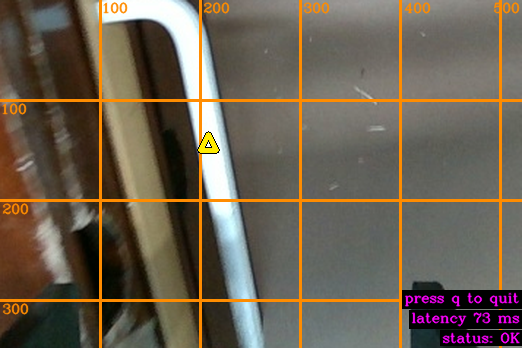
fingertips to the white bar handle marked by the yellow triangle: 5.4 centimetres
